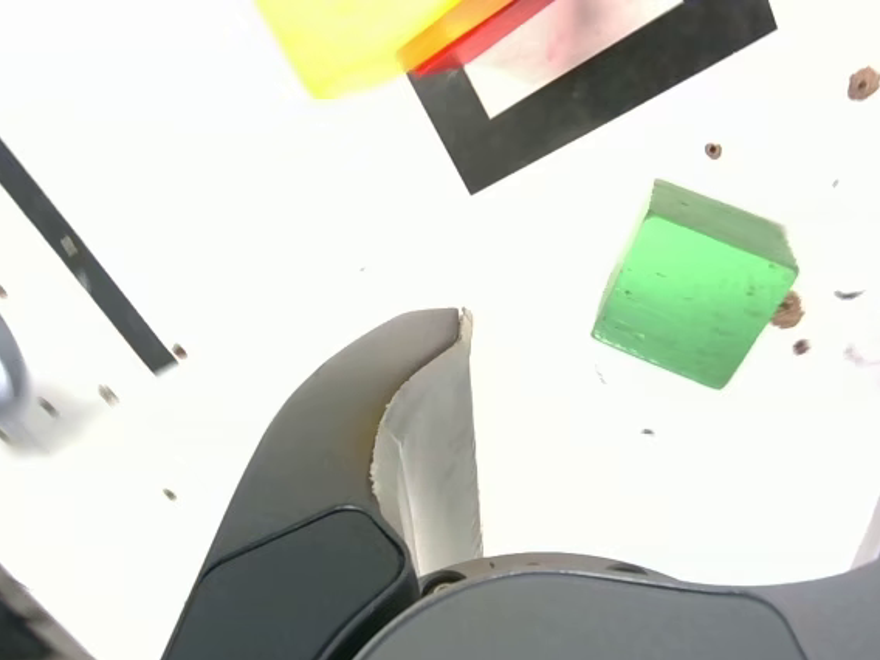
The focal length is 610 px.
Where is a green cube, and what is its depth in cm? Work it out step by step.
Position in the image: (693, 282)
Edges: (623, 254), (772, 319)
Size in pixels = sqrt((772 - 623)**2 + (319 - 254)**2) = 163 px
Actual size ~ 4.1 cm
Distance from the camera = focal length * actual size / size in pixels = 610 * 4.1 / 163 = 15.3 cm
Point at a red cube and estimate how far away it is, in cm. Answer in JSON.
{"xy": [493, 28], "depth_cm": 15.2}
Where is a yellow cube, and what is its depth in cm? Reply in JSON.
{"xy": [355, 31], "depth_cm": 11.1}
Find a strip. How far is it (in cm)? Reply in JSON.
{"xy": [70, 250], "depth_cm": 27.2}
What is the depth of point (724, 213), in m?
0.172
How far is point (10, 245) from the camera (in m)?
0.281
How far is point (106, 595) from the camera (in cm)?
42.3
